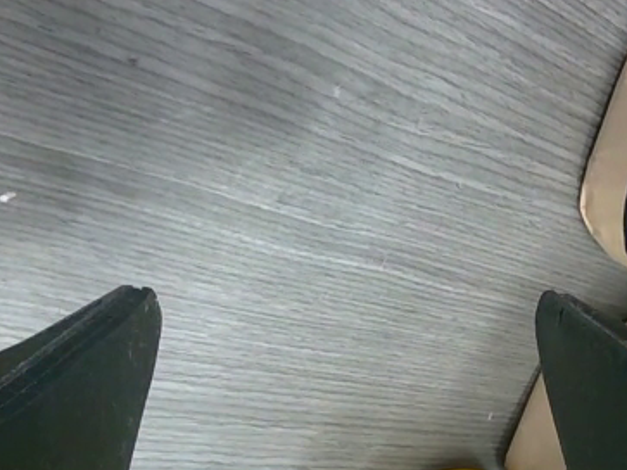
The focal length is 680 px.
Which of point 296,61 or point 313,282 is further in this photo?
point 313,282

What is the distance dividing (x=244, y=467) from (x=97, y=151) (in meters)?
0.121

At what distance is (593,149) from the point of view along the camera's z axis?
0.234m

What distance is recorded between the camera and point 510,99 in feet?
0.692

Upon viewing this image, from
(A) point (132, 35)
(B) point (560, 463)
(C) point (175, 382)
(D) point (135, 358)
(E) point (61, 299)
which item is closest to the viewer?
(D) point (135, 358)

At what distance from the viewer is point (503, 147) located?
219mm

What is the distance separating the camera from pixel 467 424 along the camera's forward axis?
0.892 ft

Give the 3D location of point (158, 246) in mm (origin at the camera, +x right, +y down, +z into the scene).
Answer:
(-41, 3, 184)

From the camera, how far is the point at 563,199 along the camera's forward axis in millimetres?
240

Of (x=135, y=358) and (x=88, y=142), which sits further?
(x=88, y=142)

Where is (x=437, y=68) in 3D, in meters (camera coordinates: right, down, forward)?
(0.036, -0.049, 0.196)

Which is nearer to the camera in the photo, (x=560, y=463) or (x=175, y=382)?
(x=175, y=382)

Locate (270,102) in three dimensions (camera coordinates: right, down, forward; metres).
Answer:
(-0.011, -0.035, 0.179)

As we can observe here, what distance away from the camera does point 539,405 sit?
0.903 ft

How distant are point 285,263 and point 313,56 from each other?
61mm

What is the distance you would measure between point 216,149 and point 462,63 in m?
0.077

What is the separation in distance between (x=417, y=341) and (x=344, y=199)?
6.7 cm

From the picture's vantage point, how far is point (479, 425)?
0.905 feet

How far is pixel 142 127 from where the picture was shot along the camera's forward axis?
16.9 centimetres

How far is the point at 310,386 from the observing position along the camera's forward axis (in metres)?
0.228

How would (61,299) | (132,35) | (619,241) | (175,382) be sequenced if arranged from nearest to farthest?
(132,35) < (61,299) < (175,382) < (619,241)

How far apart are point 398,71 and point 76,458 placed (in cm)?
13.1

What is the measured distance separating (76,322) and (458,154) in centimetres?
13.2
